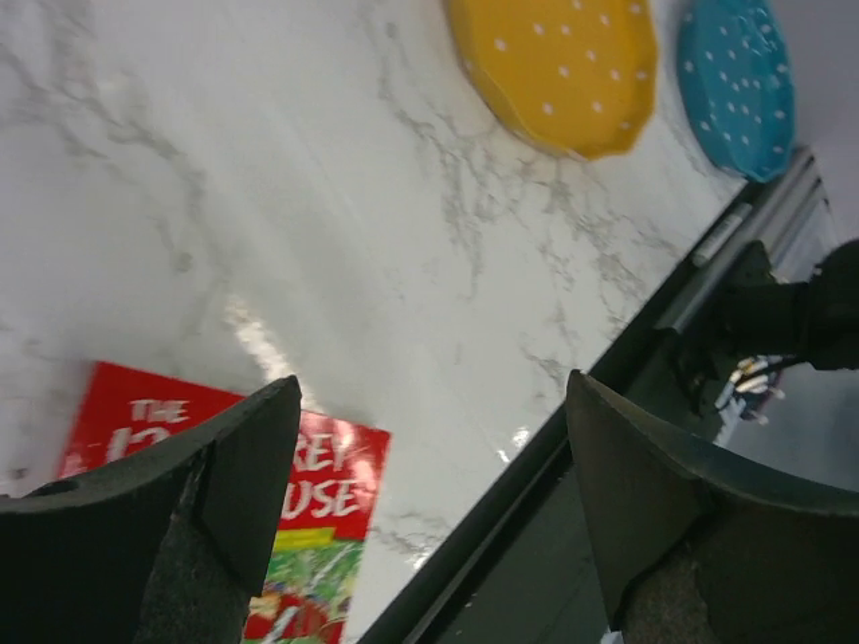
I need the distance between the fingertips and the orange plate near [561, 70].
Close to 29.5 centimetres.
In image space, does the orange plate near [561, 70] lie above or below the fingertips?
In the 2D image, the orange plate near [561, 70] is above the fingertips.
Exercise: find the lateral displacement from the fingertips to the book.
11.3 centimetres to the left, approximately.
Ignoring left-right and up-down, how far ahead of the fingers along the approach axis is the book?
2.0 centimetres or so.
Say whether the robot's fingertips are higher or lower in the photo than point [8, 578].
The robot's fingertips are higher in the photo.
